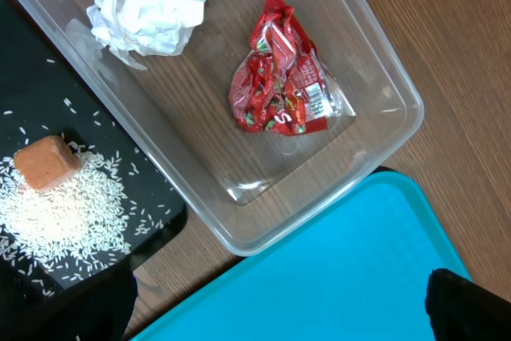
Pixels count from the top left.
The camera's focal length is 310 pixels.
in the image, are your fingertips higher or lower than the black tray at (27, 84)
In the image, the fingertips appear lower than the black tray at (27, 84).

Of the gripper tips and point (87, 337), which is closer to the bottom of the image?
Point (87, 337) is closer to the bottom edge than the gripper tips.

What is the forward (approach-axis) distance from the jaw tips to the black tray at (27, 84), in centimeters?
Along where the gripper points, the separation between its tips and the black tray at (27, 84) is 20.7cm.

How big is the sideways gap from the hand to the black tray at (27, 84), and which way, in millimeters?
The left-right offset of the black tray at (27, 84) with respect to the end effector is 227mm left.

